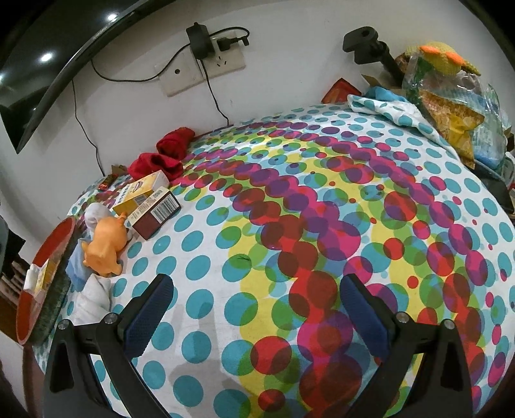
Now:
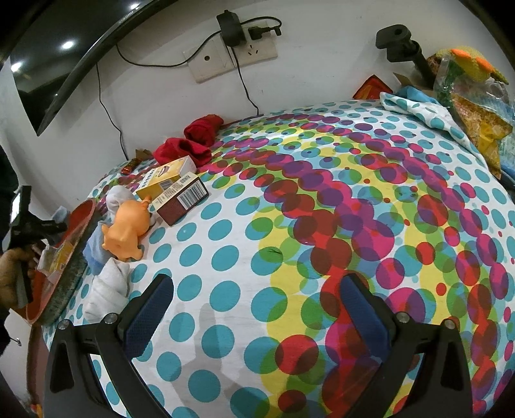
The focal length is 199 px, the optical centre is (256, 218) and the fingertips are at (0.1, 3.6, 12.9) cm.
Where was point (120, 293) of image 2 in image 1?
[103, 307]
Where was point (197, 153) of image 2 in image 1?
[169, 167]
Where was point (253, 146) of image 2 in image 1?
[222, 157]
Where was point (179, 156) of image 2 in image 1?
[152, 171]
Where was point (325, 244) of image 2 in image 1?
[292, 247]
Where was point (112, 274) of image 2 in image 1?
[95, 289]
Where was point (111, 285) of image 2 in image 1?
[94, 300]
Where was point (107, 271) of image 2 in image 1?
[89, 287]
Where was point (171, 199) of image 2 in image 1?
[145, 214]
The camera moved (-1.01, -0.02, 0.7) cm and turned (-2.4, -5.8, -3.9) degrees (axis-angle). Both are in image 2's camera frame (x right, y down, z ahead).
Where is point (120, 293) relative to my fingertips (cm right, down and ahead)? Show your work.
Match in image 1: (103, 307)
Lens distortion: too large to triangulate
Depth ≈ 14.9 cm
Right of the camera ≈ -13.2 cm
Down from the camera ≈ 7.2 cm
Offset = (right, down, depth) - fingertips = (-13.2, 7.2, 14.9) - (0.1, 3.6, 12.9) = (-13.3, 3.6, 2.0) cm
Would closing now pinch that exact spot? no
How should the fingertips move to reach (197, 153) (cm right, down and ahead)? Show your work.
Match in image 1: (169, 167)
Lens distortion: small
Corrected for the turn = (169, 167) rotated by (2.4, 5.8, 3.9) degrees = (195, 155)
Disparity in x = 195 - 197 = -2 px, too small to triangulate
Depth ≈ 28.4 cm
Right of the camera ≈ -9.1 cm
Down from the camera ≈ -10.0 cm
Offset = (right, down, depth) - fingertips = (-9.1, -10.0, 28.4) - (0.1, 3.6, 12.9) = (-9.2, -13.6, 15.5) cm
Would closing now pinch that exact spot? no
